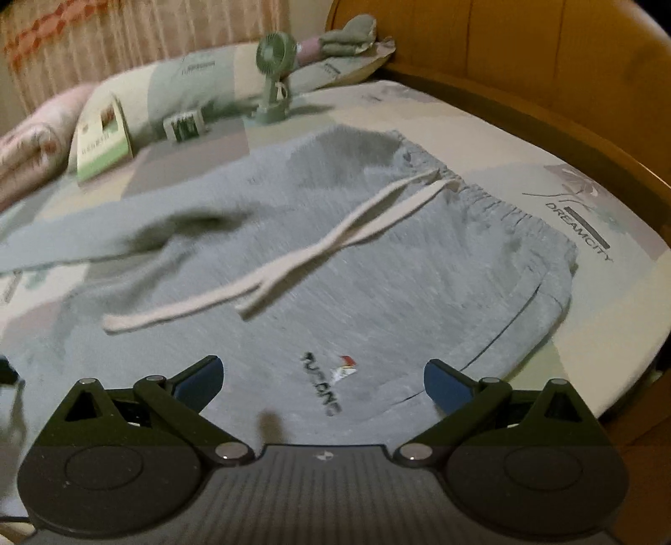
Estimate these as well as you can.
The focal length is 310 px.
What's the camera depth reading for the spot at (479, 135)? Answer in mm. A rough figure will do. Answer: 467 millimetres
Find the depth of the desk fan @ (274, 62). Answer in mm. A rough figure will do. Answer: 512 millimetres
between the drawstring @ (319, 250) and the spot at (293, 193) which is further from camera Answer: the spot at (293, 193)
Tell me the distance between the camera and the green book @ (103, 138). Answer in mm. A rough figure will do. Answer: 593 millimetres
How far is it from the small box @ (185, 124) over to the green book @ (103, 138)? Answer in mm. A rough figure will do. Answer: 271 millimetres
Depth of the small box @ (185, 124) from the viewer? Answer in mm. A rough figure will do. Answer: 572 millimetres
